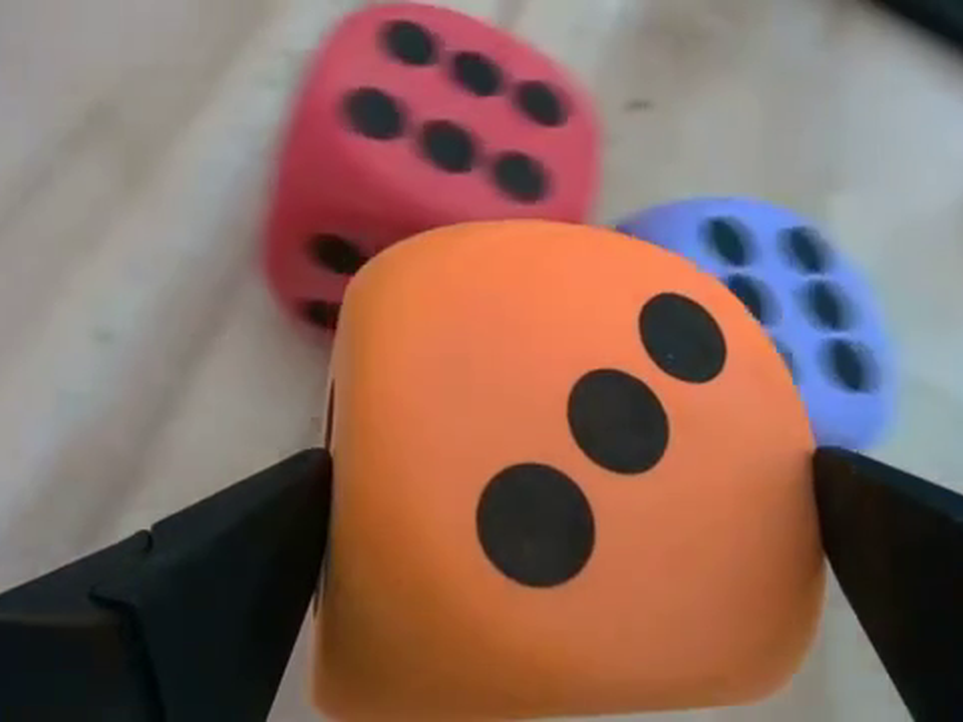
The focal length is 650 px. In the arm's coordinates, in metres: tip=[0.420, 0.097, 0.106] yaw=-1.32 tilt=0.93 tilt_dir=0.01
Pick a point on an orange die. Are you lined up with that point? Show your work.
Orange die: pixel (576, 572)
Going straight down, the gripper lands at: (571, 476)
Gap right in the image ≈ -0.006 m
Gap up in the image ≈ -0.020 m
Image right, in the arm's axes = (cos(yaw), sin(yaw)) = (cos(-1.32), sin(-1.32)) = (0.248, -0.969)
Image up, in the arm's axes = (-sin(yaw), cos(yaw)) = (0.969, 0.248)
Move = gap right × image right + gap up × image up = -0.006 × (0.248, -0.969) + (-0.020) × (0.969, 0.248) = (-0.021, 0.001) m
New position = tip + move = (0.420, 0.097) + (-0.021, 0.001) = (0.399, 0.098) m
Length of the move = √((-0.021)² + 0.001²) = 0.021 m
Lined up (within 0.02 m)? 0.021 ≥ 0.02, so no
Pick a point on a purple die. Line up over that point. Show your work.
Purple die: pixel (747, 239)
Going straight down, the gripper lands at: (571, 476)
Gap right in the image ≈ 0.066 m
Gap up in the image ≈ 0.086 m
Image right, in the arm's axes = (cos(yaw), sin(yaw)) = (cos(-1.32), sin(-1.32)) = (0.248, -0.969)
Image up, in the arm's axes = (-sin(yaw), cos(yaw)) = (0.969, 0.248)
Move = gap right × image right + gap up × image up = 0.066 × (0.248, -0.969) + 0.086 × (0.969, 0.248) = (0.100, -0.043) m
New position = tip + move = (0.420, 0.097) + (0.100, -0.043) = (0.520, 0.054) m
Length of the move = √(0.100² + (-0.043)²) = 0.109 m
Lined up before the move (within 0.02 m)? 0.109 ≥ 0.02, so no
